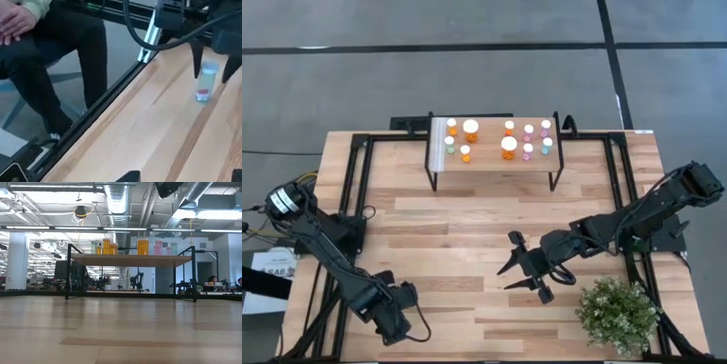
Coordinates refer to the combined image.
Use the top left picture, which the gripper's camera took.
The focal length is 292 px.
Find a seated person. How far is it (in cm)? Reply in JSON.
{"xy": [12, 15], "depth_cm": 80.0}
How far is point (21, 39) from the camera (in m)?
0.863
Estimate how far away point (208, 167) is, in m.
0.365
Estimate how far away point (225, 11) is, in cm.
31.0
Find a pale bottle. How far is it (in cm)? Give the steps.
Location: (205, 84)
Edge pixels: (201, 102), (211, 60)
Span in pixels = √((211 − 201)² + (102 − 60)²) = 43 px
True span ≈ 6.6 cm
Depth = focal length × true span ÷ span in pixels = 292 × 6.6 ÷ 43 = 44.8 cm
